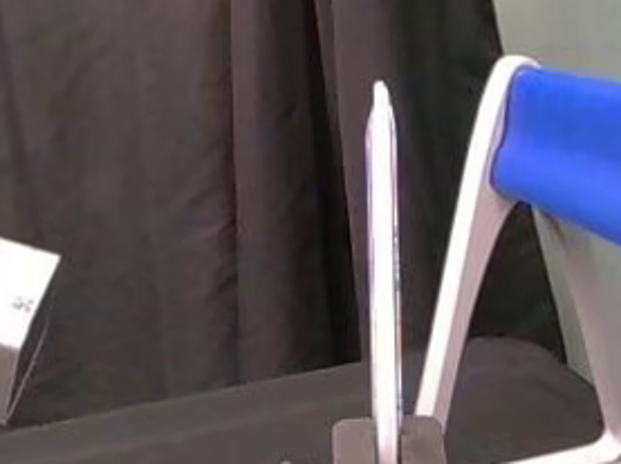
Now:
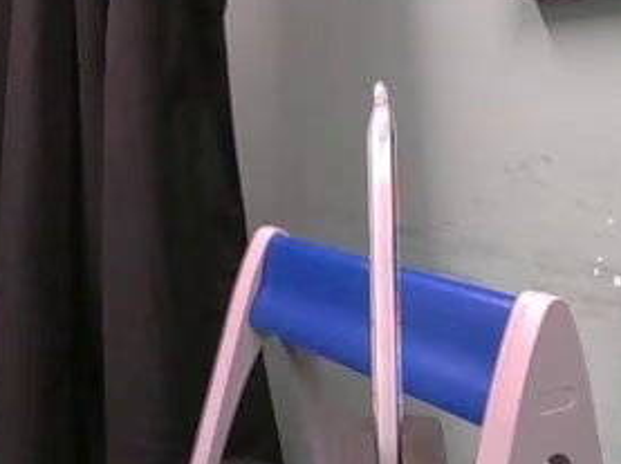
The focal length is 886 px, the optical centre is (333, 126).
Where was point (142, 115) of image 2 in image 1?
out of view
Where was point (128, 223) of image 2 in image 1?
[364, 69]
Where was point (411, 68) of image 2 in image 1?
out of view
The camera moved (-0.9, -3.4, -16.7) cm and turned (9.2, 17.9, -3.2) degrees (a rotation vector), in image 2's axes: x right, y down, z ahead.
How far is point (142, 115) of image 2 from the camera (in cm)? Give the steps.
In image 1: out of view, so can't triangulate
Estimated depth ≈ 103.0 cm
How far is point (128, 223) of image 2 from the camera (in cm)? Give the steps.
In image 1: (364, 69)
Lens distortion: small
With the camera's turn undone = (364, 69) rotated by (-9.2, -17.9, 3.2) degrees = (79, 207)
Shift in x = 79 - 128 = -49 px
Pixels from centre = 79 - 333 = -254 px
Depth = (focal length × move right - pixels from centre × move ahead) / shift = (886 × (-0.9) - (-254) × (-16.7)) / (-49) = (-797.4 - 4241.8) / (-49) = -5039.2 / (-49) = 102.8 cm
